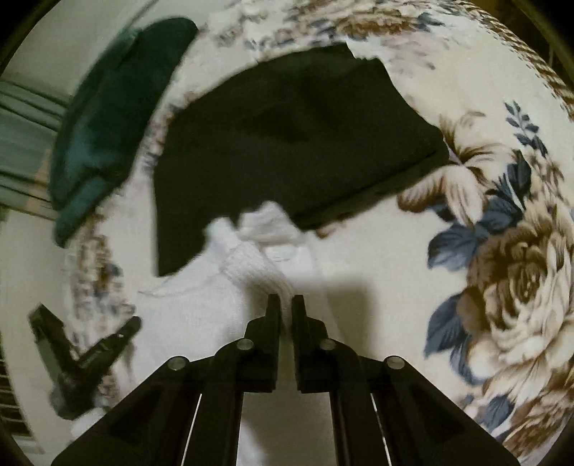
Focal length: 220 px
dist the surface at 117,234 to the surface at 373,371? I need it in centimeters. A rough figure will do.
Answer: It comes to 45 cm.
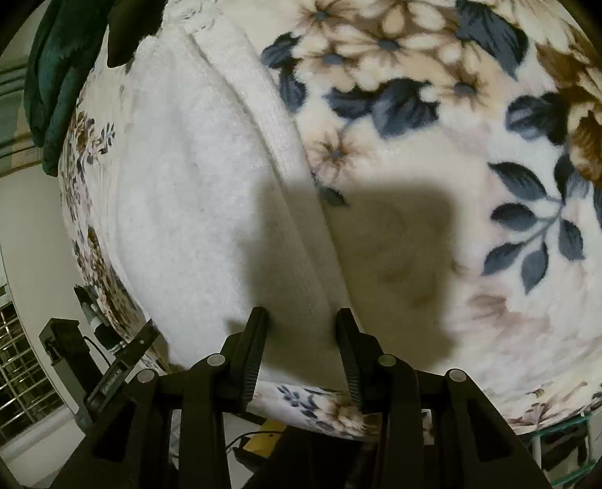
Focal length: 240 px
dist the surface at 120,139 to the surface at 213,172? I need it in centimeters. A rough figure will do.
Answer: It comes to 23 cm.
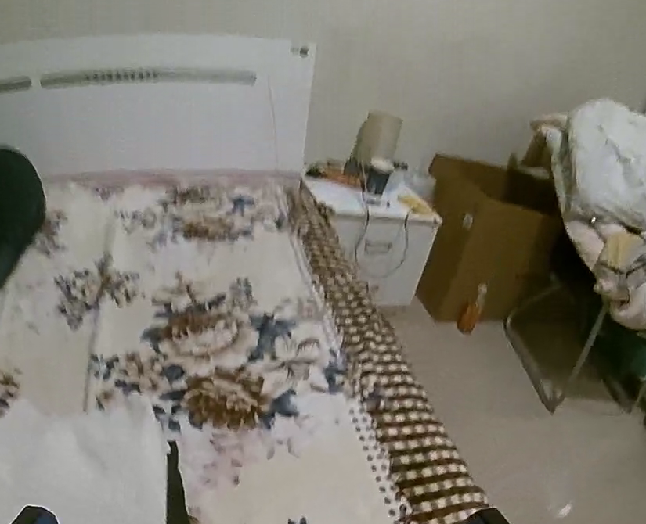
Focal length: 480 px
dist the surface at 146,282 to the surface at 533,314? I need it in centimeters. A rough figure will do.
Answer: It comes to 171 cm.
